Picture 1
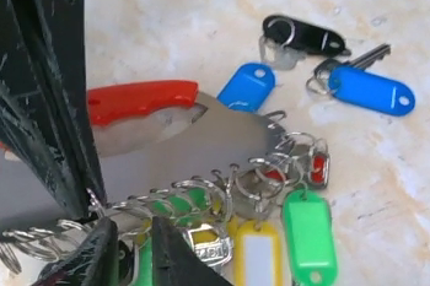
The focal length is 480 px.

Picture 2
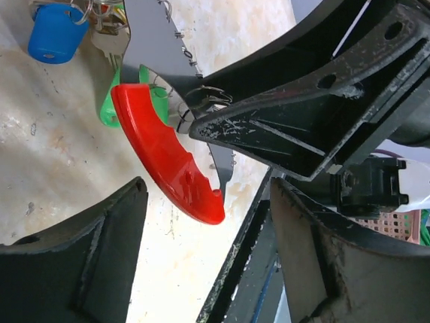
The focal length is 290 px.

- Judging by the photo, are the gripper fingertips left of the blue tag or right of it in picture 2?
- right
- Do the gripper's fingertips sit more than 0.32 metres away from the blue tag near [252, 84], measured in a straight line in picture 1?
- no
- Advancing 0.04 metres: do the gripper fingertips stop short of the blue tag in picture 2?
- yes
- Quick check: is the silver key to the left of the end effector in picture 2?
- yes
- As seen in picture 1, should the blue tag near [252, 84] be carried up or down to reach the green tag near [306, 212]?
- down
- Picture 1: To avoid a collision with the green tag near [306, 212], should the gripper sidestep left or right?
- left
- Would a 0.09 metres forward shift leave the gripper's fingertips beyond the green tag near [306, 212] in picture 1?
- yes
